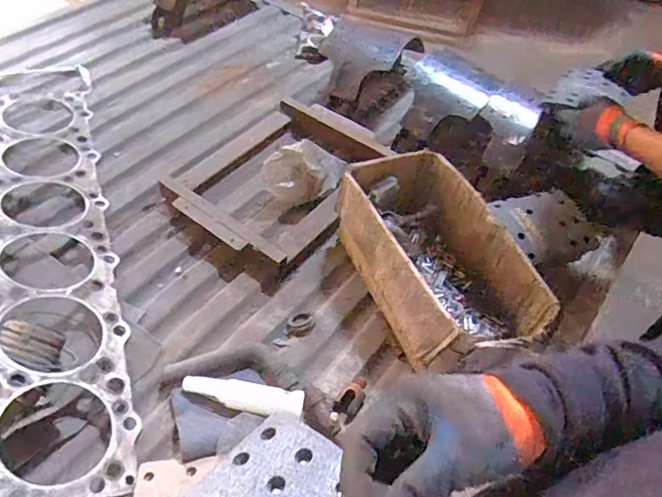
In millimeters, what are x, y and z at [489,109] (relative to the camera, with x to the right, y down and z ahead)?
(369, -323, 1208)

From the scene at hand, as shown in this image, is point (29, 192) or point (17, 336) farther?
point (29, 192)

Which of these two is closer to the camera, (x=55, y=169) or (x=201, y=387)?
(x=201, y=387)

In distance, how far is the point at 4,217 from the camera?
3.193 feet

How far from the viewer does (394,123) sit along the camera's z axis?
137.6 centimetres

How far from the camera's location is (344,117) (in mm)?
1242

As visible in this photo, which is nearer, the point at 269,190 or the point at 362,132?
the point at 269,190

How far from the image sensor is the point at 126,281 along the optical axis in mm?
958

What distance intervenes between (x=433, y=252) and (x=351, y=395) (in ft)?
1.117

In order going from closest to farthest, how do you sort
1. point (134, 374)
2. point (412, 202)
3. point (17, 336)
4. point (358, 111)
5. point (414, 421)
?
1. point (414, 421)
2. point (17, 336)
3. point (134, 374)
4. point (412, 202)
5. point (358, 111)

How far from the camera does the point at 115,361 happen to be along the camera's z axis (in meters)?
0.840

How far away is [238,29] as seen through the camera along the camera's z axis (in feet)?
5.287

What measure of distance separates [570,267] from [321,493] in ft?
2.685

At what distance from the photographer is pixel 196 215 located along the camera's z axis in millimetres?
1023

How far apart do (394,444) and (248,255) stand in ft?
2.249

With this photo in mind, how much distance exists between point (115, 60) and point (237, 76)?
35.3 cm

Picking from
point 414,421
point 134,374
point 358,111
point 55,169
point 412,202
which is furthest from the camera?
point 358,111

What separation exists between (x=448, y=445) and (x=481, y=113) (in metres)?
1.025

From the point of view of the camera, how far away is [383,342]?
92.4 centimetres

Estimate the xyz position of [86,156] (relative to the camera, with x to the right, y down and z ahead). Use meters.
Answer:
(-0.555, -0.210, 1.174)

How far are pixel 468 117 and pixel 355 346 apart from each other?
2.041 feet

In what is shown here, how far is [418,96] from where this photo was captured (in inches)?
46.39

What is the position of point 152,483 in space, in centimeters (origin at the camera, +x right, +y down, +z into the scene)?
(-25.3, 33.2, 73.4)
